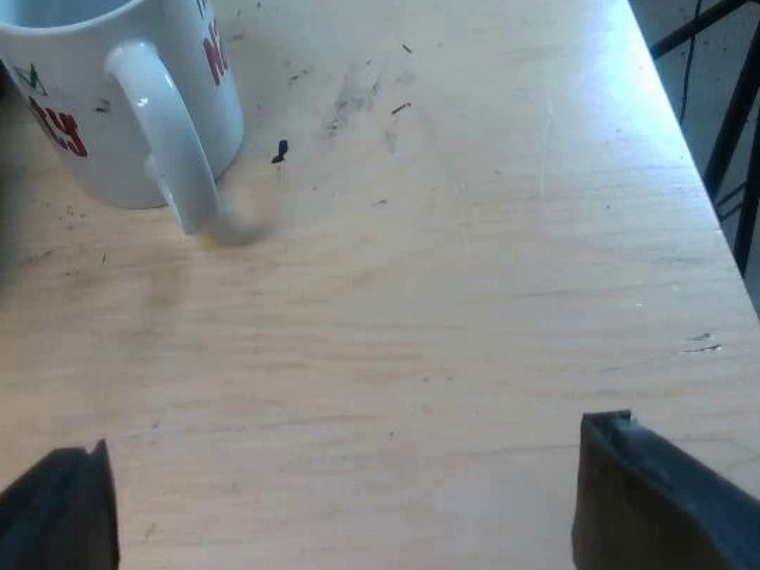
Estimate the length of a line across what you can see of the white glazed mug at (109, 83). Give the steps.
True span ~ 7.6 cm
Endpoints: (29, 108), (222, 50)
Span in pixels = sqrt((222 - 29)**2 + (108 - 50)**2) = 202 px
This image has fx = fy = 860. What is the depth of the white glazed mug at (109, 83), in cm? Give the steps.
Distance from the camera = focal length * true span / span in pixels = 860 * 7.6 / 202 = 32.4 cm
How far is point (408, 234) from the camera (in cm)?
33.9
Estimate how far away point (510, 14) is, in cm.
39.8
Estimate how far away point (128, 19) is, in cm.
28.8
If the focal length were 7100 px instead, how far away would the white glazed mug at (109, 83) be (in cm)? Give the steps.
Distance from the camera = focal length * true span / span in pixels = 7100 * 7.6 / 202 = 267.1 cm
